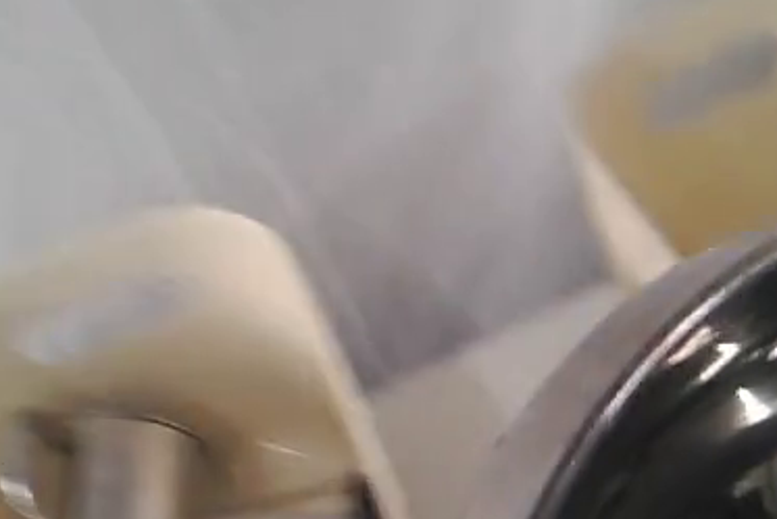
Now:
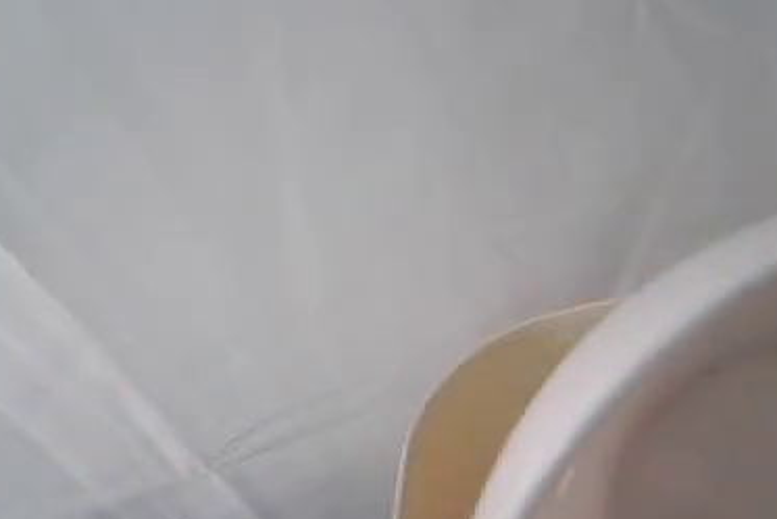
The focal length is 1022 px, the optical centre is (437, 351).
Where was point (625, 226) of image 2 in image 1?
[50, 202]
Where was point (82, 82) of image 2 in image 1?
out of view
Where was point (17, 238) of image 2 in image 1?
out of view
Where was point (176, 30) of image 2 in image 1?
out of view
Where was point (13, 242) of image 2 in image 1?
out of view
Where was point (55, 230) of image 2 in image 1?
out of view
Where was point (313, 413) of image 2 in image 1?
out of view
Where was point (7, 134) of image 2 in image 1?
out of view
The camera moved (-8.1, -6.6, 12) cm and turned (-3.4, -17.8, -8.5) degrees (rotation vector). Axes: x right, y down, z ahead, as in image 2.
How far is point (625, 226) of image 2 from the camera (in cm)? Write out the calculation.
Match in image 1: (50, 202)
Lens distortion: small
Without the rotation = (50, 202) rotated by (3.4, 17.8, 8.5) degrees = (410, 120)
Parallax in x = 410 - 625 = -215 px
Pixels from centre = 410 - 437 = -27 px
Depth = (focal length * move right - pixels from centre * move ahead) / parallax = (1022 * (-8.1) - (-27) * 12) / (-215) = (-8278.2 - (-324)) / (-215) = -7954.2 / (-215) = 37.0 cm
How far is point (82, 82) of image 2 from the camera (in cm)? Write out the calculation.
Match in image 1: out of view, so can't triangulate
Depth by eye ≈ 33.4 cm
